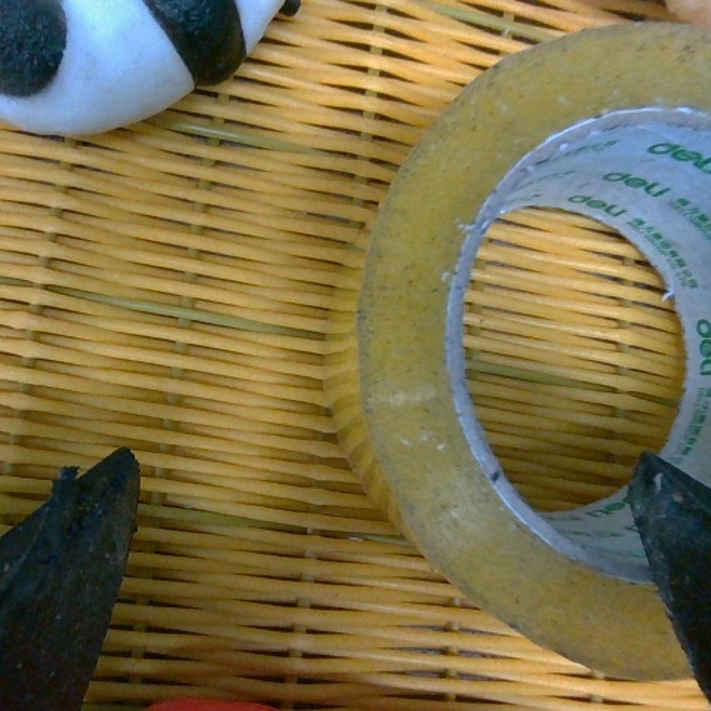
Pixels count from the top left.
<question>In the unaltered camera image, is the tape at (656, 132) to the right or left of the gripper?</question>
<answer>right</answer>
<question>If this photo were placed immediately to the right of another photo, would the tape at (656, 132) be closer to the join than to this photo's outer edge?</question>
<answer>no</answer>
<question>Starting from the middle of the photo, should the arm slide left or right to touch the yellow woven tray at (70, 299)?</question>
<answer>left</answer>
